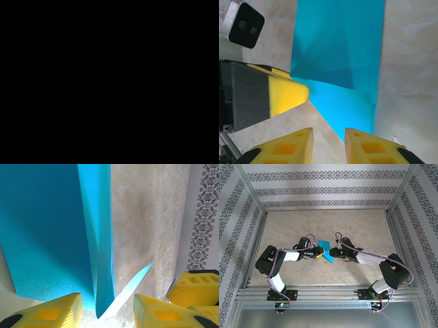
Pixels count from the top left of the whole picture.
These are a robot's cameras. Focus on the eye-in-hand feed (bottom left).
(1) How far is the paper at (98, 250) from me, looking through this camera (meters)?
Solution: 0.135 m
(2) Give an estimate of the distance between the paper at (98, 250) and the point at (196, 305). Give it in meters.
Solution: 0.114 m
(3) i need the depth for the point at (31, 221)
Give it in meters.
Solution: 0.079 m
(4) What's the depth to the point at (17, 292) (meters)?
Solution: 0.080 m
(5) In this image, which is closer: the point at (12, 219) or the point at (208, 220)?
Solution: The point at (12, 219)
(6) Estimate depth: the point at (134, 189). Give it in meters.
Solution: 0.183 m
(7) Depth of the point at (69, 182) from the viewer (meters)?
Solution: 0.093 m
(8) i need the depth for the point at (196, 305)
Give it in meters.
Solution: 0.148 m
